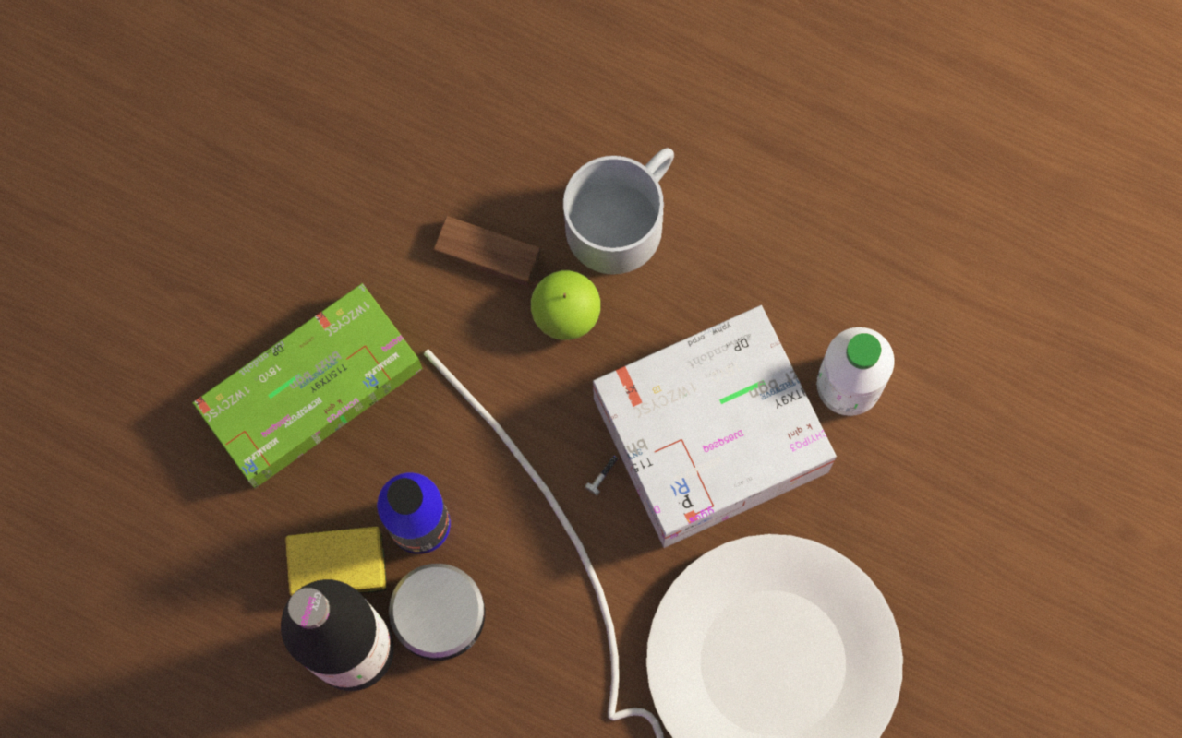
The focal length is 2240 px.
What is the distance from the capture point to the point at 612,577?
205.5 cm

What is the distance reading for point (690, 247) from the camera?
2126 millimetres

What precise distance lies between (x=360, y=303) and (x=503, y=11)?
0.333m

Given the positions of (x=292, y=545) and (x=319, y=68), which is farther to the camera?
(x=319, y=68)

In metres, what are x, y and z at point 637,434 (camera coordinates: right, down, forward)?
(0.042, 0.058, 2.005)

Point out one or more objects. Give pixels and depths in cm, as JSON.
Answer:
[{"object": "bolt", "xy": [600, 477], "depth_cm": 206.6}, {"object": "can", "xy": [437, 612], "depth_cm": 201.4}]

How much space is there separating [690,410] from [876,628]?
26.0cm

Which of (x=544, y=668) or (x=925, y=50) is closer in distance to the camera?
(x=544, y=668)

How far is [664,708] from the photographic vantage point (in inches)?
78.96

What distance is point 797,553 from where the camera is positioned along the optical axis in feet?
6.691

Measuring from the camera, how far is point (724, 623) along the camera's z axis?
6.692 feet

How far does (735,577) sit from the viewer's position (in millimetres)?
2043

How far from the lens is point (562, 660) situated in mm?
2038

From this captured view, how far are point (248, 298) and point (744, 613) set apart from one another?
0.551 m

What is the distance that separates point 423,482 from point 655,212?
0.366 meters

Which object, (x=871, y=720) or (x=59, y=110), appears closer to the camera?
(x=871, y=720)

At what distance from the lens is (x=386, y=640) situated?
1.976 meters

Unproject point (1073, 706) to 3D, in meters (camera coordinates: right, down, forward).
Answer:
(0.435, 0.304, 2.022)
